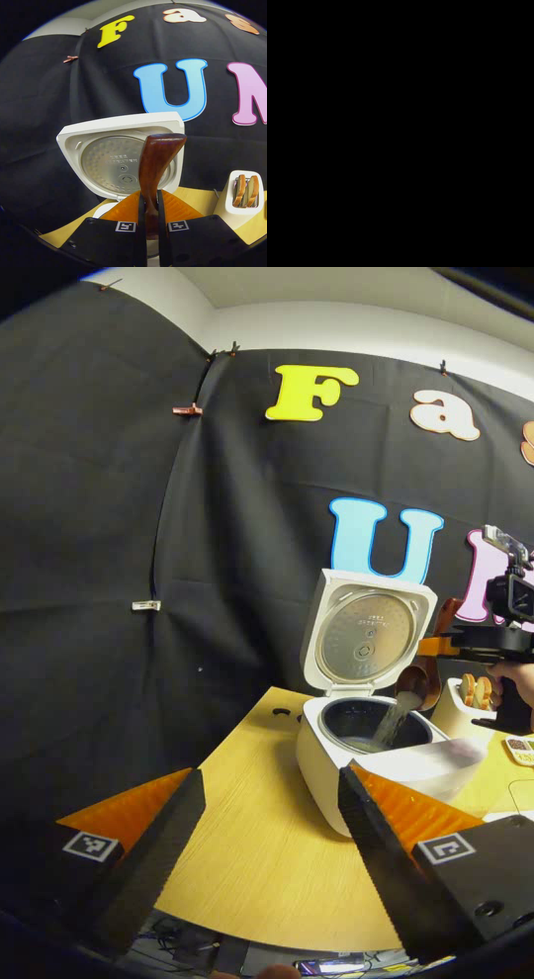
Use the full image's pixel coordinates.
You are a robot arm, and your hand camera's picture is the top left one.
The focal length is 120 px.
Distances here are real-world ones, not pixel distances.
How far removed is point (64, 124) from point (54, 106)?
7.43 inches

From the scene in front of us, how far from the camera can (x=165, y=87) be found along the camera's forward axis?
472mm

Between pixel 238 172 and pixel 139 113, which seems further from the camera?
pixel 139 113

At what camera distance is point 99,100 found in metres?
0.65

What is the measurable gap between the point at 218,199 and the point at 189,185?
0.24 meters

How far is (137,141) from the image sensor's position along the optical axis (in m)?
0.18

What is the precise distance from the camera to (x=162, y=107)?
0.50m

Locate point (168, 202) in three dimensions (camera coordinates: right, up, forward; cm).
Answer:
(3.3, -7.9, 9.5)

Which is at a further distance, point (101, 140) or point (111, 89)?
point (111, 89)

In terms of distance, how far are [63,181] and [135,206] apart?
746 mm

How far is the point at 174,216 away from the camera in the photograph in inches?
2.75

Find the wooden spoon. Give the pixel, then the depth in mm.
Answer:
(155, 162), 90 mm

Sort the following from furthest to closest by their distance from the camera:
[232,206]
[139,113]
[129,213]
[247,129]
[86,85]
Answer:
[86,85] > [139,113] > [247,129] > [232,206] > [129,213]

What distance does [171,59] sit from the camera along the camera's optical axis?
426 mm

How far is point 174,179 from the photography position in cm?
22.0

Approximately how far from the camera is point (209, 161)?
1.473 feet

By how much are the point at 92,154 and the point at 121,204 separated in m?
0.13

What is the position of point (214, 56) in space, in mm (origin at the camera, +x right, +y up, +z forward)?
(319, 376, 302)
